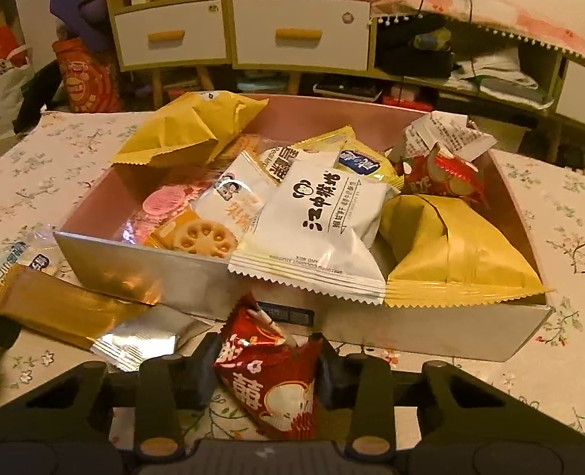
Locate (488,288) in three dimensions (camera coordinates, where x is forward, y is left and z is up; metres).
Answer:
(0.131, -0.081, -0.020)

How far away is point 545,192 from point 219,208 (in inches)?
11.78

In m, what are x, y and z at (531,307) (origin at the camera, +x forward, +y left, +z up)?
(0.130, -0.105, -0.028)

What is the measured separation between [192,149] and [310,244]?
105 mm

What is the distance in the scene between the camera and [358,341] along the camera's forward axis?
165 mm

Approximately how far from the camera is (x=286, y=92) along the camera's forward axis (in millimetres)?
1014

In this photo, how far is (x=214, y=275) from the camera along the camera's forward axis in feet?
0.500

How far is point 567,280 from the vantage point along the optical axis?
0.661 ft

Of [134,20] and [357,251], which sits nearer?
[357,251]

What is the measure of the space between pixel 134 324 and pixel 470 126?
0.919ft

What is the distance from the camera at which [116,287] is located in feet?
0.587

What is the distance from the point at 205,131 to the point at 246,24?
2.744 ft

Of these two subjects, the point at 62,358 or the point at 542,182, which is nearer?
the point at 62,358

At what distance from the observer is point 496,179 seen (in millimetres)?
211

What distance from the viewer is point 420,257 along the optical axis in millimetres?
140

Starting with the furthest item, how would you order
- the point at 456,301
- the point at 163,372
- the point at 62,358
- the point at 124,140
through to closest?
the point at 124,140 > the point at 62,358 > the point at 456,301 > the point at 163,372

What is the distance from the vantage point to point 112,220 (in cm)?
21.1

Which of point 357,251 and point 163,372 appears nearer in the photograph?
point 163,372

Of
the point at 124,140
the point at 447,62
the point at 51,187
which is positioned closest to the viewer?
the point at 51,187

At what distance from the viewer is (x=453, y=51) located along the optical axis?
2.732 ft

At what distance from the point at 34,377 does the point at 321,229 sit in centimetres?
17.3

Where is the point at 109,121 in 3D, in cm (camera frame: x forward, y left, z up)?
(38.3, 21.9, 14.6)
